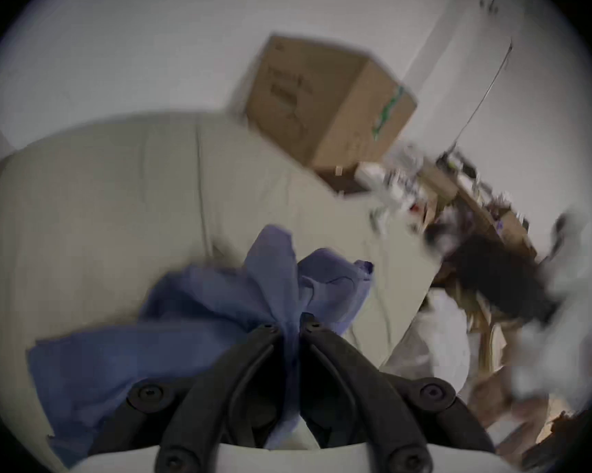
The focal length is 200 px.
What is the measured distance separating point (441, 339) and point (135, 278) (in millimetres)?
727

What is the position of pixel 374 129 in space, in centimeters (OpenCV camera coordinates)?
(32.5, -44.1, 68.7)

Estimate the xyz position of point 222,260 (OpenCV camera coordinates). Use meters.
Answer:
(-0.128, 0.043, 0.325)

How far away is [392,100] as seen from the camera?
0.59 metres

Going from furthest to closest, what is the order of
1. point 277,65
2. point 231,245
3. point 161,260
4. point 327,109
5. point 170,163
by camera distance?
point 277,65, point 327,109, point 170,163, point 231,245, point 161,260

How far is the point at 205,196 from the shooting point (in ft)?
1.34

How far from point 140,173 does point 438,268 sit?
3.417ft

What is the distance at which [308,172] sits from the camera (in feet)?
2.27

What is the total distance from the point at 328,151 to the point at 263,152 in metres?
0.24

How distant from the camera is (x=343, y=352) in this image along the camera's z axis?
0.07 meters

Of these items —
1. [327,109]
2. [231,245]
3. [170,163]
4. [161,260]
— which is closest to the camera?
[161,260]

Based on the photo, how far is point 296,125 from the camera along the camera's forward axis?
0.66 metres

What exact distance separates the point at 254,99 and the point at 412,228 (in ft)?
3.19

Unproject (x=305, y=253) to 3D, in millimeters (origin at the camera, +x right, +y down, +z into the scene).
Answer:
(20, 37, 416)

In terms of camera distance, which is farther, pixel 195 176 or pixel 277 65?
pixel 277 65

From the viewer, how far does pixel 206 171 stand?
470 millimetres

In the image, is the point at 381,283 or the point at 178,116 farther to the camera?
the point at 178,116

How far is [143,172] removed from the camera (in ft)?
1.24

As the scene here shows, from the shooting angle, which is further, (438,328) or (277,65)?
(277,65)

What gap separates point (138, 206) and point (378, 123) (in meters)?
0.85

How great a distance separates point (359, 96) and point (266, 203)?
1.526 feet

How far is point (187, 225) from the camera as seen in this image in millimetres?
340

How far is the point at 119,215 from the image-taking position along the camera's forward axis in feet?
0.92
